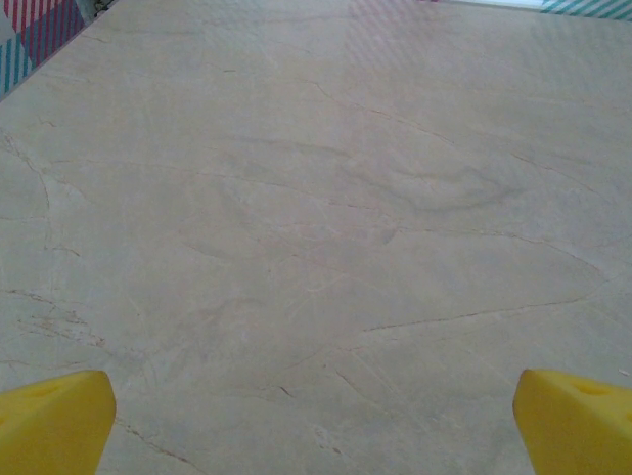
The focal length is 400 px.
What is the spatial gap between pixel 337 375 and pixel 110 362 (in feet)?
0.29

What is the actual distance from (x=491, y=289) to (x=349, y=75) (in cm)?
18.4

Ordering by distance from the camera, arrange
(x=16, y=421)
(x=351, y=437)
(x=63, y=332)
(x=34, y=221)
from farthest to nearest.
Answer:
(x=34, y=221) > (x=63, y=332) > (x=351, y=437) > (x=16, y=421)

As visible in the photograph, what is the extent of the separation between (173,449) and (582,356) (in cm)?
16.2

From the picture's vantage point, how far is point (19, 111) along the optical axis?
0.826 ft

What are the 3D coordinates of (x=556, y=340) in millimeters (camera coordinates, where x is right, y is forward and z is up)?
(100, 167, -43)

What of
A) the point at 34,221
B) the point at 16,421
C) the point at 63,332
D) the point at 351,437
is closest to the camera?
the point at 16,421

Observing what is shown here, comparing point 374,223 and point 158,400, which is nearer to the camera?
point 158,400

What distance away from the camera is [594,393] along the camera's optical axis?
3.03 inches

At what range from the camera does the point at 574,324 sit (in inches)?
6.77

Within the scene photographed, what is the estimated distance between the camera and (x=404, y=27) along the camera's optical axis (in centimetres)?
33.8

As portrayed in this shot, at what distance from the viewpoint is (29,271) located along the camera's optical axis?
17.8cm

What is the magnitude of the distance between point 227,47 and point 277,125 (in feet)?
0.35

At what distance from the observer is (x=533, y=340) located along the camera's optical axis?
0.17m

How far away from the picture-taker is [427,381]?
0.507 feet

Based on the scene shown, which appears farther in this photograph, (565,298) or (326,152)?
(326,152)

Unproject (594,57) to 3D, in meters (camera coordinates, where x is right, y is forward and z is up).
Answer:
(0.217, 0.314, 0.140)

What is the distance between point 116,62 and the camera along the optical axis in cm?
29.0

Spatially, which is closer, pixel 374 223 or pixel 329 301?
pixel 329 301

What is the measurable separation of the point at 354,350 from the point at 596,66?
303 mm

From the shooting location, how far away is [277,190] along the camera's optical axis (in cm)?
21.5

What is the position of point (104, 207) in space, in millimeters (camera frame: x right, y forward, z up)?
(-109, 204, 16)

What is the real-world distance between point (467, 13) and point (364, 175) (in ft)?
0.78
